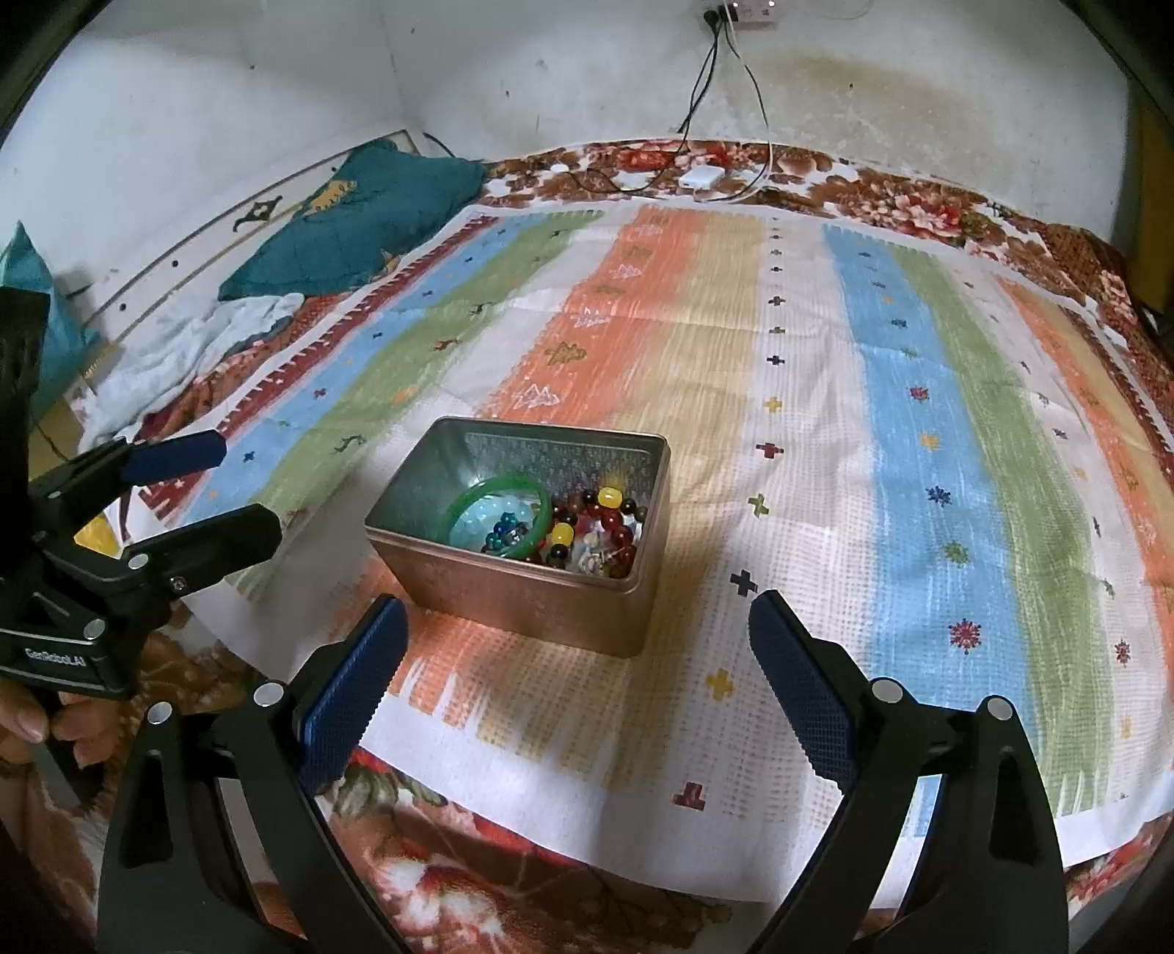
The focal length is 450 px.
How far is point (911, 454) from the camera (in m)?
0.277
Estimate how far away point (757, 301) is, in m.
0.440
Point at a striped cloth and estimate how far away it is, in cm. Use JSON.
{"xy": [916, 454], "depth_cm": 27.7}
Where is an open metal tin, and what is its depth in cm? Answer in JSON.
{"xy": [512, 594], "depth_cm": 19.9}
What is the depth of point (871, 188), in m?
0.649
